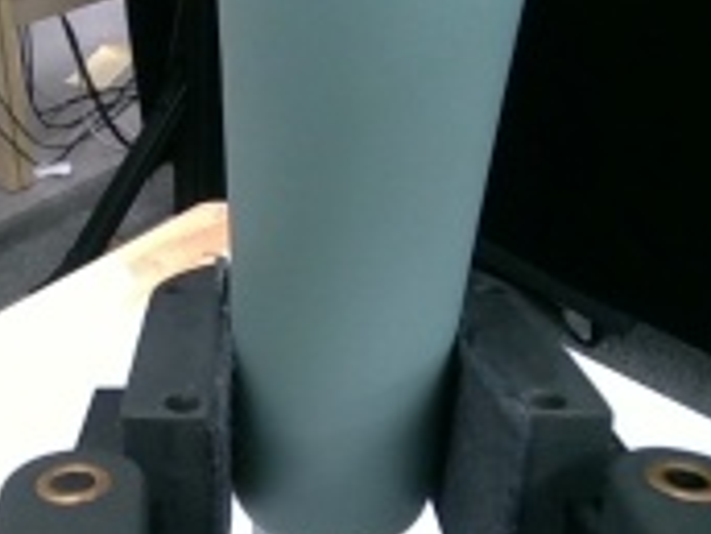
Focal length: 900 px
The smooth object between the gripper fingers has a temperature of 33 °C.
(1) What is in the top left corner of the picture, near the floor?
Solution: It is a tangle of dark cables.
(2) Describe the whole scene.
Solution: A dark two-fingered gripper holds a smooth, grey-green cylindrical object above a bright white surface. Behind it are a large black area on the right and a carpeted floor with loose cables on the left.
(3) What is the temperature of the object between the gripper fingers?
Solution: 33 °C
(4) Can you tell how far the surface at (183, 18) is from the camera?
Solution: The surface at (183, 18) is at a depth of 1.362 meters.
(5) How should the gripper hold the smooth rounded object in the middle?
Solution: Firmly and evenly from both sides.
